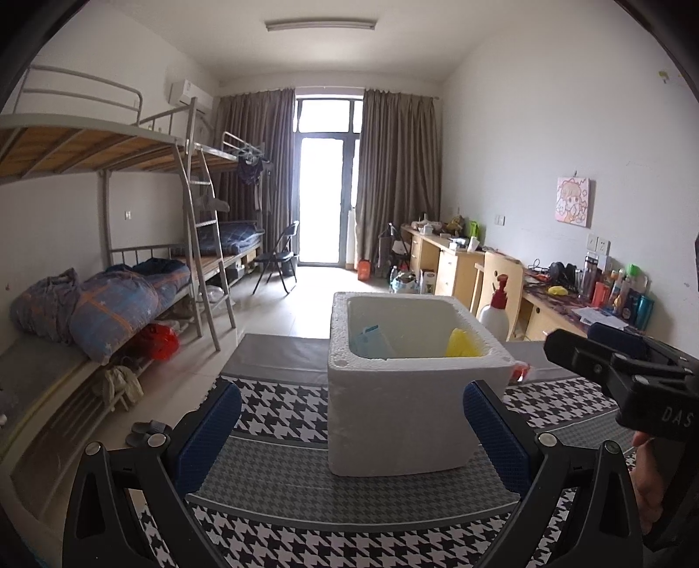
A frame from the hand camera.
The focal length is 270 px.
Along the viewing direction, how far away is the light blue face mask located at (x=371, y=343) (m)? ~0.32 meters
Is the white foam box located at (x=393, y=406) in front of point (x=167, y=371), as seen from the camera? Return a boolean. true
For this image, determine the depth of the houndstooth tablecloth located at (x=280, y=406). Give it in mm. ~366 millimeters
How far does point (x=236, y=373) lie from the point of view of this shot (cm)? ~43 centimeters
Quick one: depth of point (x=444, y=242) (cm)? ~222 centimeters
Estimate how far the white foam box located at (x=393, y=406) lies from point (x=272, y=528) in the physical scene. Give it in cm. ~18 centimeters
